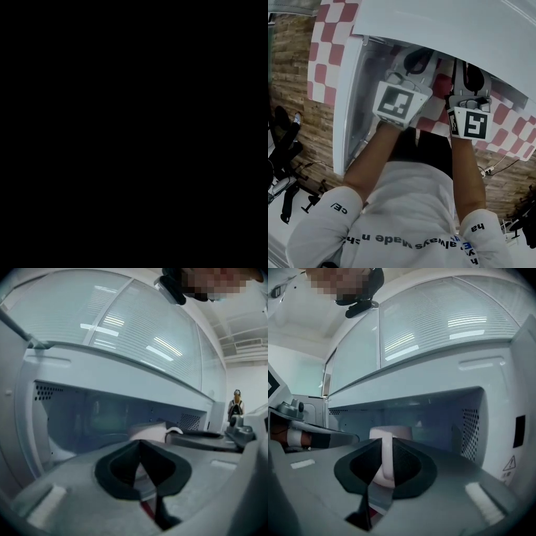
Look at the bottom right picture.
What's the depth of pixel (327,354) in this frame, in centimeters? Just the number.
158.0
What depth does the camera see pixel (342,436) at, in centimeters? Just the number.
8.6
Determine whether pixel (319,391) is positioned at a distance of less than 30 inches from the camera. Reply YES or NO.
NO
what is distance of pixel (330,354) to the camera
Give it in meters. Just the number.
1.402
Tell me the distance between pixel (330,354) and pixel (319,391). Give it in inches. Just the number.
44.3
